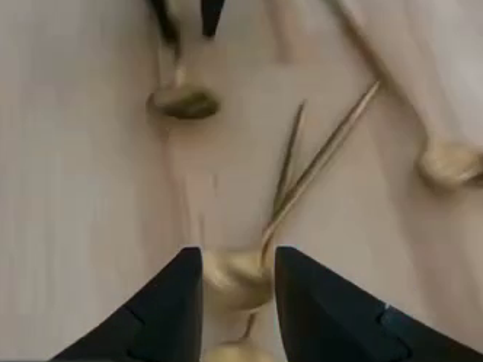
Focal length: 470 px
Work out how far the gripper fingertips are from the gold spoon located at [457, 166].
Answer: Approximately 7.4 inches
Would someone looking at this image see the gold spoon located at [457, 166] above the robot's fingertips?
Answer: Yes
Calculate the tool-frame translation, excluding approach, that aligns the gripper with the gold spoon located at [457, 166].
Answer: 4.9 inches to the right, 0.9 inches down
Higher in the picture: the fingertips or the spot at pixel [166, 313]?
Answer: The fingertips
